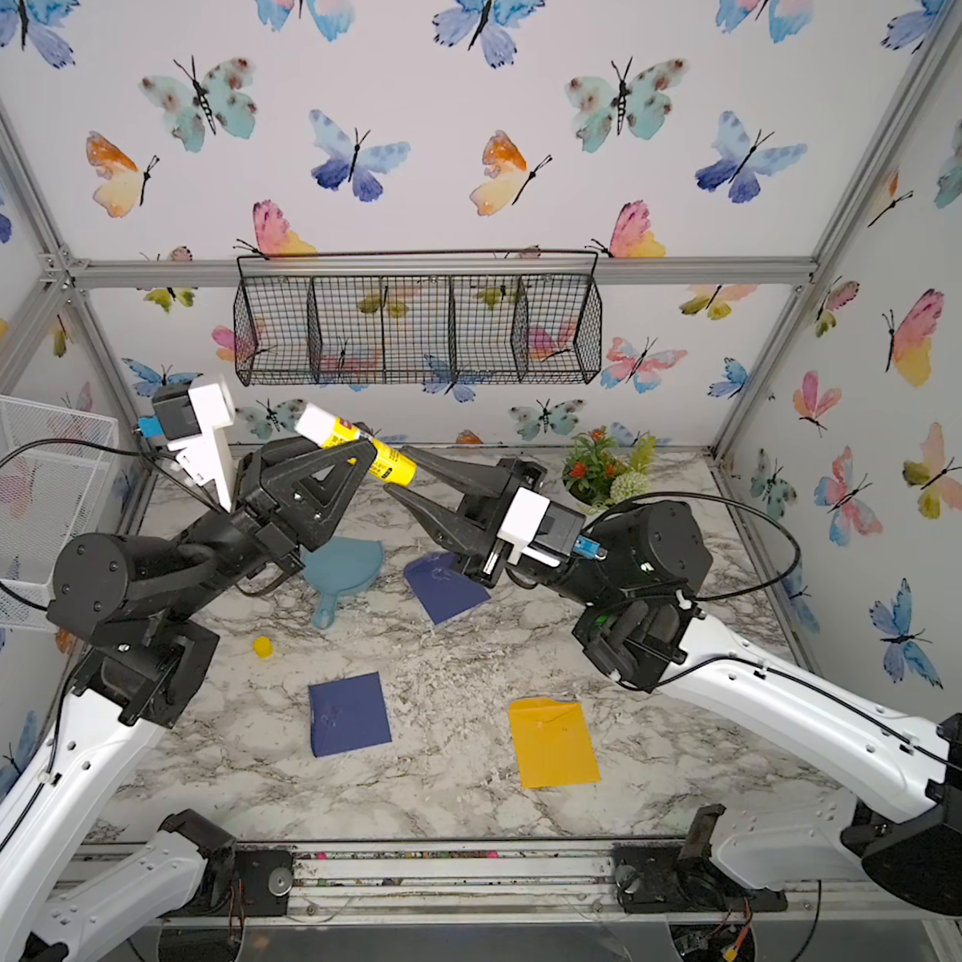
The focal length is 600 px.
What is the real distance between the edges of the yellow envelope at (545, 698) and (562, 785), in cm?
12.0
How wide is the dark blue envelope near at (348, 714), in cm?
11.3
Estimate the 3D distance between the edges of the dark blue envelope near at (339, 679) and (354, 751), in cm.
10.5
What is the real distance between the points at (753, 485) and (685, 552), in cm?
90.3
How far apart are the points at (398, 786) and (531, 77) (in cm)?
95.8
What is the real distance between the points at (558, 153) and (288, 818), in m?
0.989
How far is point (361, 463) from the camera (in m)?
0.432
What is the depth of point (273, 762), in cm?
85.2
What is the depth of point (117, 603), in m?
0.371
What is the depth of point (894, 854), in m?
0.427
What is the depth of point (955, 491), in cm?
72.9
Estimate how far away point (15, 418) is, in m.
0.774
